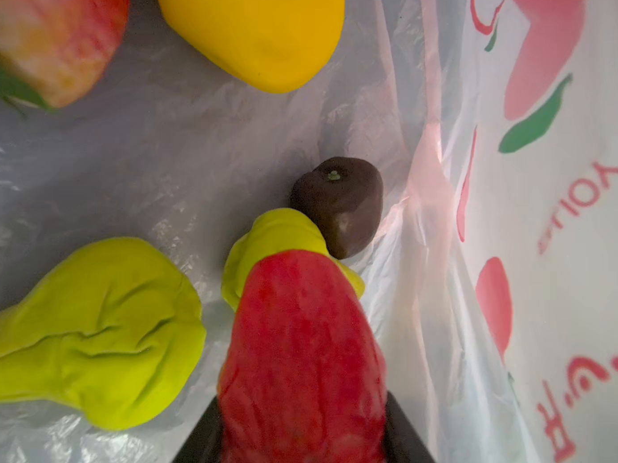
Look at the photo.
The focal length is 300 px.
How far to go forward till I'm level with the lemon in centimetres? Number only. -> 6.4
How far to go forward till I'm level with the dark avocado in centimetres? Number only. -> 9.7
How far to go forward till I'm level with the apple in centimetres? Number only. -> 2.9
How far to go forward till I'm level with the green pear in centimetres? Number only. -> 1.3
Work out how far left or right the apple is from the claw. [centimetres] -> left 6.2
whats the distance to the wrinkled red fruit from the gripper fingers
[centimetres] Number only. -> 3.2
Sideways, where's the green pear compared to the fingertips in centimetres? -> left 7.0
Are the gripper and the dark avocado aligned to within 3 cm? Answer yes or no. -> no
